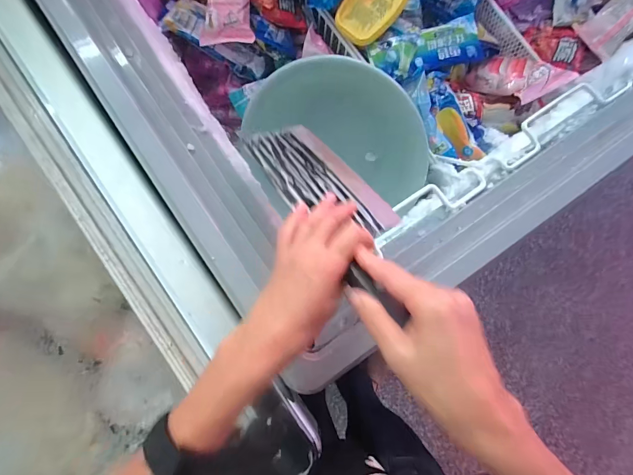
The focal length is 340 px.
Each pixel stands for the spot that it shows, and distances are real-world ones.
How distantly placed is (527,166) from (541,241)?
1.064 m

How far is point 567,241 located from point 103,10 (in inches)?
60.27

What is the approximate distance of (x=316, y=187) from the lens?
359 mm

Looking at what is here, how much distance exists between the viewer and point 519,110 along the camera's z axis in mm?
582

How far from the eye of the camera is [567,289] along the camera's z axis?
1312 millimetres

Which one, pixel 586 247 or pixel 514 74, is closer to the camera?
pixel 514 74

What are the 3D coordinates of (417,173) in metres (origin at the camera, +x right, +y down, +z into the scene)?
(0.159, -0.102, 0.533)

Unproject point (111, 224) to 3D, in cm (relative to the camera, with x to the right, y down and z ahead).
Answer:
(-24.4, -1.6, 40.2)

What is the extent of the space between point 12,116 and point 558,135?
2.272ft

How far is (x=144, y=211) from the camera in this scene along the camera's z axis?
388 millimetres

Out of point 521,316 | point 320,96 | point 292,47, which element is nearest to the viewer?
point 320,96

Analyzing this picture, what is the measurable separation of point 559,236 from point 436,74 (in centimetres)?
108.0

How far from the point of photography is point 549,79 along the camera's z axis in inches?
21.35

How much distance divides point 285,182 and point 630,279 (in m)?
1.486

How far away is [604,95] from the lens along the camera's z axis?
47.8 cm

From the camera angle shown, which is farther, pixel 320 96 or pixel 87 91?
pixel 320 96

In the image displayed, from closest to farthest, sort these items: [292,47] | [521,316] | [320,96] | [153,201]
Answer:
[153,201]
[320,96]
[292,47]
[521,316]

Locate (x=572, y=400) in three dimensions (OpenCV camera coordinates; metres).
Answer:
(1.020, 0.648, 1.337)

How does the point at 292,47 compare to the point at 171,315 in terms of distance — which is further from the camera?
the point at 292,47

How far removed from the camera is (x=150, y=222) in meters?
0.387

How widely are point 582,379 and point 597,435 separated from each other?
36.2 cm

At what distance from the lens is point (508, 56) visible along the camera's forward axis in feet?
2.009

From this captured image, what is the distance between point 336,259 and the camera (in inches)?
10.66
